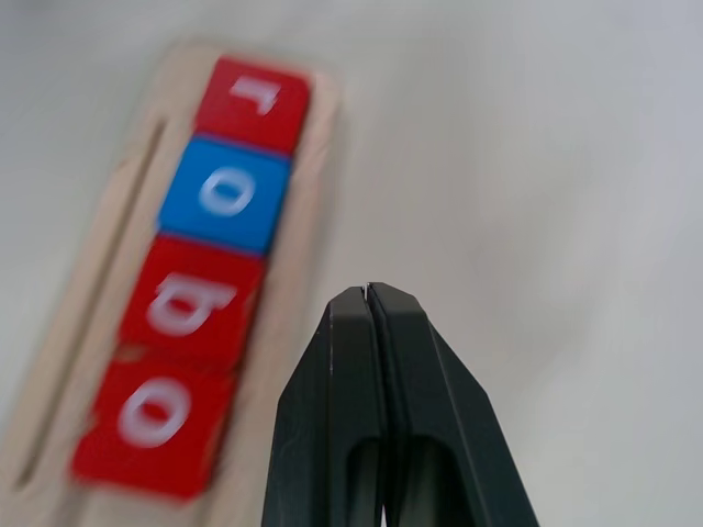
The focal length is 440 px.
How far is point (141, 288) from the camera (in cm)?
11.7
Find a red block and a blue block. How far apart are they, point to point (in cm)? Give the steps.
Red block: pixel (253, 104), depth ~ 13.8 cm
Blue block: pixel (225, 194), depth ~ 12.7 cm
Gap across the image ~ 3.1 cm
Depth gap = 13.8 - 12.7 = 1.1 cm
Total distance = sqrt(gap across the image**2 + depth gap**2) = sqrt(3.1**2 + 1.1**2) = 3.3 cm
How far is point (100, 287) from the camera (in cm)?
11.7
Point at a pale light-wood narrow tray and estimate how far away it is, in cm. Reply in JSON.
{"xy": [91, 296], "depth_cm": 11.6}
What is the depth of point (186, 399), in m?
0.108
